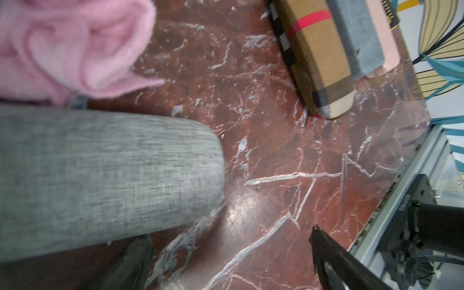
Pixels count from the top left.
- the grey eyeglass case at pixel (x=100, y=175) left or right of hand: left
- gripper line to the grey eyeglass case at pixel (x=100, y=175), vertical (wrist cam) (cm): up 4.3
